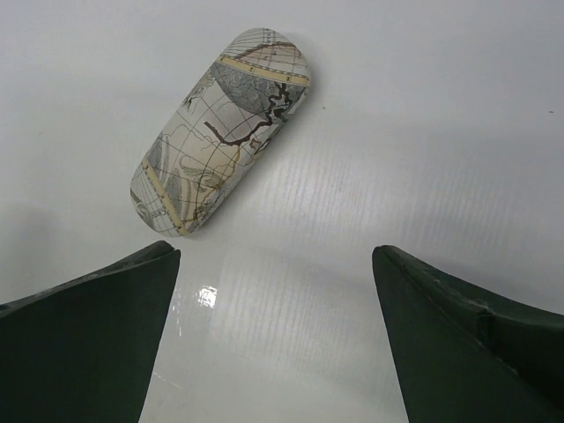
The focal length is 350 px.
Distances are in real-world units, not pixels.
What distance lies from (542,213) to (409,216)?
7.2cm

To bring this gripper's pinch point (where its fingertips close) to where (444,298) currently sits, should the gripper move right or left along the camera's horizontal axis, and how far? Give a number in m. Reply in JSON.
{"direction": "right", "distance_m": 0.044}

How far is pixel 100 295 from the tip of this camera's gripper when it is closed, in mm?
75

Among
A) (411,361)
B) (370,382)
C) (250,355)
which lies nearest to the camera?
(411,361)

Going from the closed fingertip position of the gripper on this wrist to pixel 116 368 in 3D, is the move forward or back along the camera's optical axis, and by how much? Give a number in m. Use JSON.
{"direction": "back", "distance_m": 0.054}

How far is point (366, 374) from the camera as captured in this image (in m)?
0.222

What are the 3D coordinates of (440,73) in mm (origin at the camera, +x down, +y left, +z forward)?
(-86, -102, 218)

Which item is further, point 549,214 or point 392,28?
point 392,28

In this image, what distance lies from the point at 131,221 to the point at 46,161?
0.366ft

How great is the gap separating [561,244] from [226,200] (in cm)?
21.1

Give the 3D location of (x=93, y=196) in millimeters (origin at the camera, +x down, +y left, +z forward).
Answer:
(-11, 160, 296)

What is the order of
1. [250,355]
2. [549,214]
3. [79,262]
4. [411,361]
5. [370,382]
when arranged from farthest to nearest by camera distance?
1. [79,262]
2. [250,355]
3. [370,382]
4. [549,214]
5. [411,361]

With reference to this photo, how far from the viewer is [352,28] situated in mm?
236

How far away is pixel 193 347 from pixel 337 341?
109 mm

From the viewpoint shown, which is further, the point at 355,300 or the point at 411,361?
the point at 355,300

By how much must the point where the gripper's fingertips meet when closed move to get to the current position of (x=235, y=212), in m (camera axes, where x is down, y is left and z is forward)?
(-0.016, 0.030, 0.106)

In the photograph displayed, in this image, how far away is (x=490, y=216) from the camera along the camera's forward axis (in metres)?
0.205

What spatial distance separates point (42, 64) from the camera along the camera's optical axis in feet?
1.055

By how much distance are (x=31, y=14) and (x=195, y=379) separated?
1.209 ft

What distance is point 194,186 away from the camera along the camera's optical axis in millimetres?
229

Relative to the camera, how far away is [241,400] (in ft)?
0.808

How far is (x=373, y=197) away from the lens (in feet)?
0.742

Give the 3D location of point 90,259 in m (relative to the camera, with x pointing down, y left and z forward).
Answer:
(0.043, 0.162, 0.294)

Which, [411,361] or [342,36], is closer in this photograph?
[411,361]

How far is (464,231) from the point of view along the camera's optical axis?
20.9 cm

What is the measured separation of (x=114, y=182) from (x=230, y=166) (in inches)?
4.92

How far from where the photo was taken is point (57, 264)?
0.304 m
